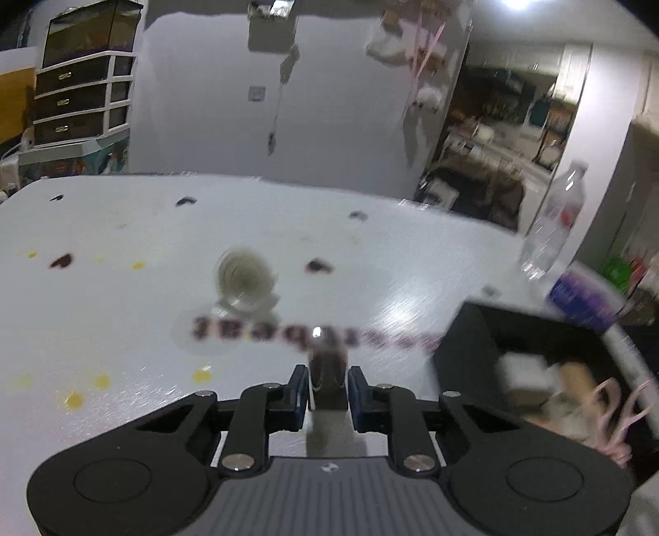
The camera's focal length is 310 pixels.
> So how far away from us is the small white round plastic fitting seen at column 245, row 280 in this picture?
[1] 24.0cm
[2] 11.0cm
1
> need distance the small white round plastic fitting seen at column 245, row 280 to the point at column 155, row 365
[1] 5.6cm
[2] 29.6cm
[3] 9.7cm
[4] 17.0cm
3
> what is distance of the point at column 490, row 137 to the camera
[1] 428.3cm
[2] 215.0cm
2
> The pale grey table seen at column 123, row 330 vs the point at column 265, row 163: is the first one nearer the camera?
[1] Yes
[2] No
1
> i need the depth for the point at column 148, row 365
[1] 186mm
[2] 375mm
1
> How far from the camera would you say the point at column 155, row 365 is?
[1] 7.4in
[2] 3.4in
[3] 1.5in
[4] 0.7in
1
